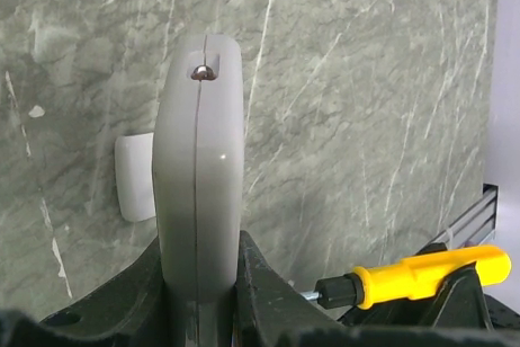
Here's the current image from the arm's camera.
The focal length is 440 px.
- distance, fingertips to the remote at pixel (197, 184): 72 millimetres
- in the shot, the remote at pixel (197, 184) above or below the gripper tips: above
